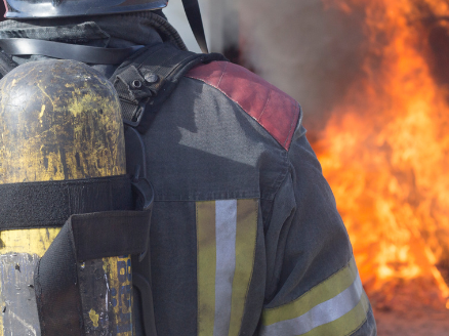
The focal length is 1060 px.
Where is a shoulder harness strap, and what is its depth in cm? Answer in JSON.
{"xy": [153, 80], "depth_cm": 134.1}
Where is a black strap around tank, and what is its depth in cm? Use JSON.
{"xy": [42, 204], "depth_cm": 118.8}
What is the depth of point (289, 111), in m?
1.383
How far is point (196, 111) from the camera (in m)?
1.357
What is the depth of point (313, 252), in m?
1.370
